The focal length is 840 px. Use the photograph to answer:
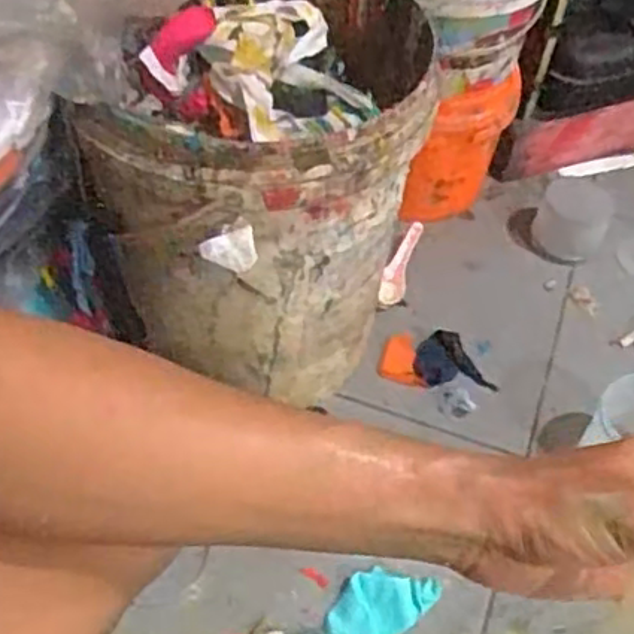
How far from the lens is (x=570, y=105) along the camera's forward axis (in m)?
1.046

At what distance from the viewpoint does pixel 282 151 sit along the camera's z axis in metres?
0.575

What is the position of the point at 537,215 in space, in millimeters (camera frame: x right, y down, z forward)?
(279, -129, 1048)

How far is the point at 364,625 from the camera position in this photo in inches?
29.05

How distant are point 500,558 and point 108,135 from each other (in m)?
0.400

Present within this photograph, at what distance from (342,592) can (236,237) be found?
34.5 cm

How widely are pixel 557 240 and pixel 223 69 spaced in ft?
1.794

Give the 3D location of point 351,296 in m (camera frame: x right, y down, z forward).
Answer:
(0.032, -0.020, 0.764)

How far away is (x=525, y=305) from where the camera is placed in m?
1.009

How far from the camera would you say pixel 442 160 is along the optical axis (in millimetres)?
967

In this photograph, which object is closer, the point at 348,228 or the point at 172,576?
the point at 348,228

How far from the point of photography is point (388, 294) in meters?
0.980

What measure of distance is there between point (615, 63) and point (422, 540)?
2.746ft

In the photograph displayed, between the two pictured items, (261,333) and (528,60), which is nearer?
(261,333)

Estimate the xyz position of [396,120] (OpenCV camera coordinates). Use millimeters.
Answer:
(59, -146, 610)

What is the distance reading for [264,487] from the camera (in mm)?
351

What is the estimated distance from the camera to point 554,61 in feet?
3.257

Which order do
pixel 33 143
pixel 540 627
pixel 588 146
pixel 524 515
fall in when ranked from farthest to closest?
pixel 588 146 → pixel 540 627 → pixel 33 143 → pixel 524 515

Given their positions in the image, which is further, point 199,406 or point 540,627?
point 540,627

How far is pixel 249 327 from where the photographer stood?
738 millimetres

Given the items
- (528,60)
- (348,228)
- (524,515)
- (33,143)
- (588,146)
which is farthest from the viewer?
(588,146)

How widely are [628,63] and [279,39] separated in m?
0.542

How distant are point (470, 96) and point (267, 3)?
0.303 m
